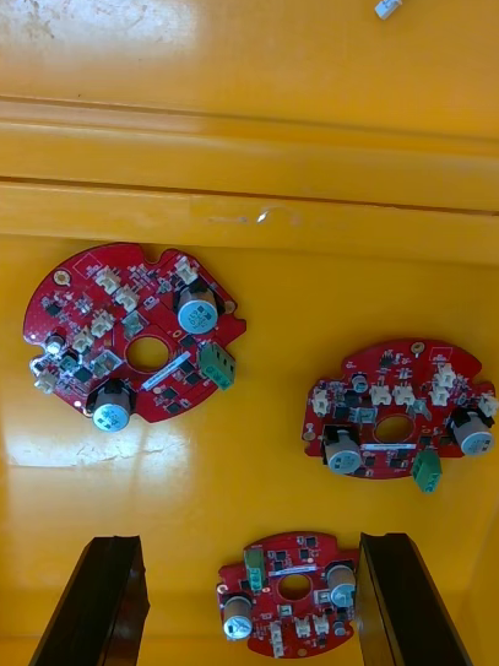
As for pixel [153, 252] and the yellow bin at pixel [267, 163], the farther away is pixel [153, 252].
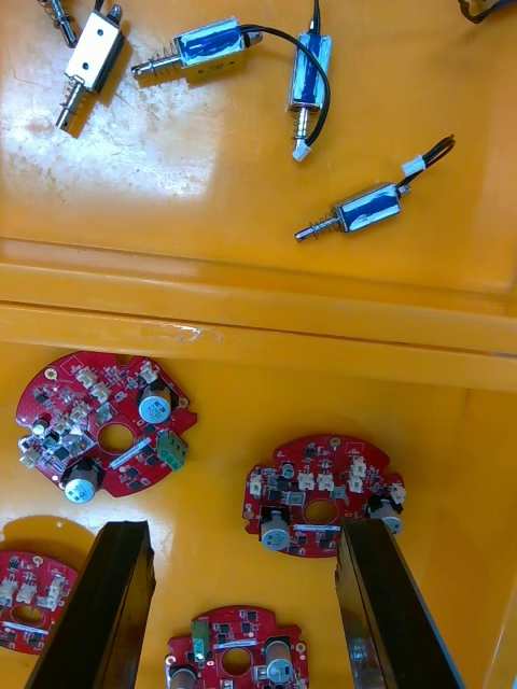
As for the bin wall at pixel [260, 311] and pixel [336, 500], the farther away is pixel [336, 500].
